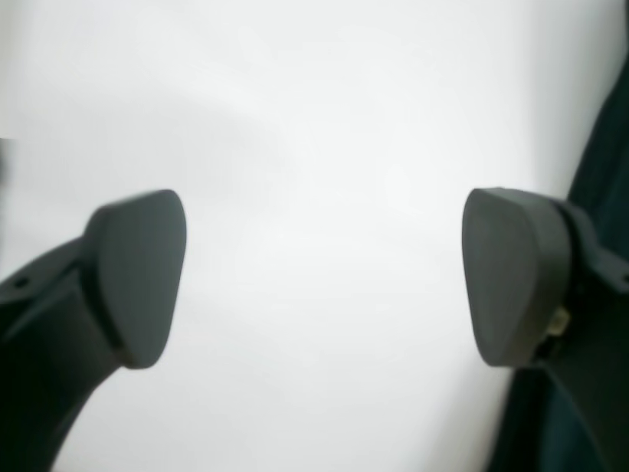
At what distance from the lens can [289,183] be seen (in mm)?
203

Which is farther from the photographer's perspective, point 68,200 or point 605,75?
point 68,200

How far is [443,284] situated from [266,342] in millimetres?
94

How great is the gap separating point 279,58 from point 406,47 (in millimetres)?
59

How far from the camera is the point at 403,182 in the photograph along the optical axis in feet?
0.615

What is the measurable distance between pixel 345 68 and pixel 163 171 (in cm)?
10.4

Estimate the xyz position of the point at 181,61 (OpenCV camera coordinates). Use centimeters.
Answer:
(-6.5, -8.6, 20.9)

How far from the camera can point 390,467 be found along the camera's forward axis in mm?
202

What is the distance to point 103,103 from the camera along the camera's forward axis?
0.220 metres

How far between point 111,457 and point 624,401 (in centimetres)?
27.0

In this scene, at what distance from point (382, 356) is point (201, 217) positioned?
0.114 m

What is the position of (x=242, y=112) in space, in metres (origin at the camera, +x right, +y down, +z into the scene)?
(-0.034, -0.060, 0.205)

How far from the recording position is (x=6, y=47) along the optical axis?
234 mm

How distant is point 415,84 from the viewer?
182mm

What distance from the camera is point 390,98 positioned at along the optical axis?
0.609ft

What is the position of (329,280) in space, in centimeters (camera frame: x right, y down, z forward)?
(0.8, 2.2, 20.2)

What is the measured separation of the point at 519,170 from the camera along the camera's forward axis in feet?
0.566

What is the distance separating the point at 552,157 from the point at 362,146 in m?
0.081

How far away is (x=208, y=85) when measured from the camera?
8.16 inches
